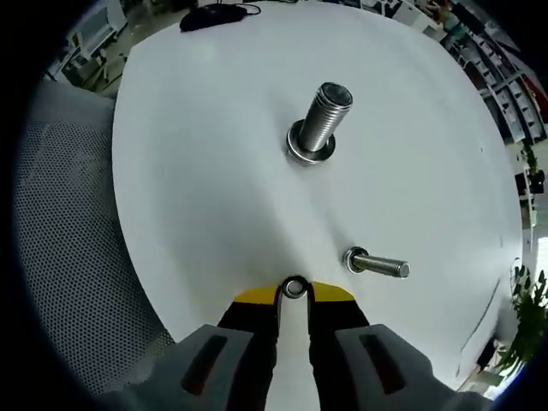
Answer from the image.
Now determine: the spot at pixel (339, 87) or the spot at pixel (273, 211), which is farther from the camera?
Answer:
The spot at pixel (273, 211).
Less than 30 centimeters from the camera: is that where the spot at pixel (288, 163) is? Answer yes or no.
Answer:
Yes.
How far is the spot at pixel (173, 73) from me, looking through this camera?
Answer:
13.7 centimeters.
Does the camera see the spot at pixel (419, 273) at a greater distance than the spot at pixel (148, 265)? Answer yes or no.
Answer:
Yes.
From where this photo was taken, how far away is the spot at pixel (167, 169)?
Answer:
12.3 centimeters.
